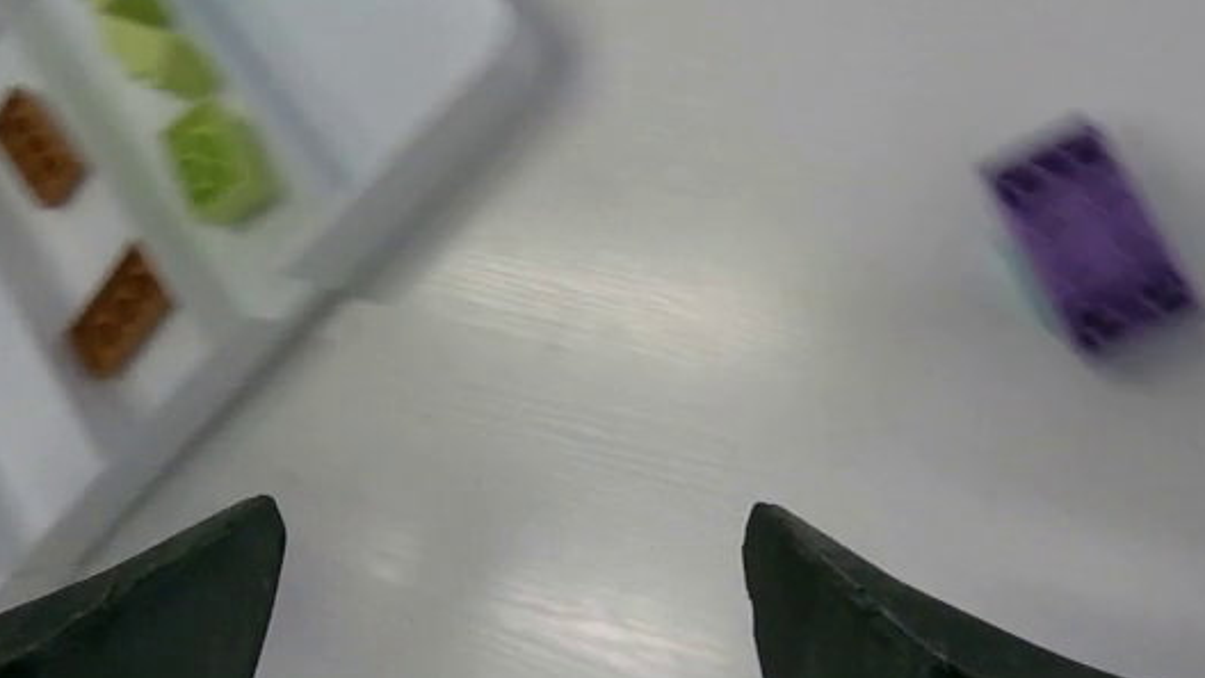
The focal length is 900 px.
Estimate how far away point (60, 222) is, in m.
0.46
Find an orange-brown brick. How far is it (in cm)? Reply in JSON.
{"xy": [28, 133], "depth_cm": 45.2}
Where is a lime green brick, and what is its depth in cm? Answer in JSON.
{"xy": [231, 179], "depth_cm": 39.0}
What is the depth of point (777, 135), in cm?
31.9
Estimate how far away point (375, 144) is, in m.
0.38
